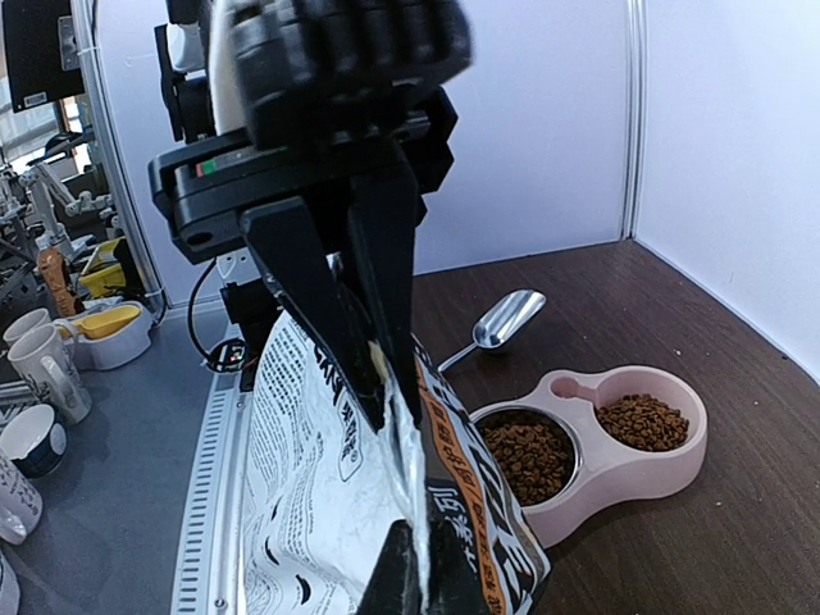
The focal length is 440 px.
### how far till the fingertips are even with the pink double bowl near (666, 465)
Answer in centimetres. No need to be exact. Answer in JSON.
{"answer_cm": 20}

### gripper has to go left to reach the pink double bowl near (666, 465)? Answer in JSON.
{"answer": false}

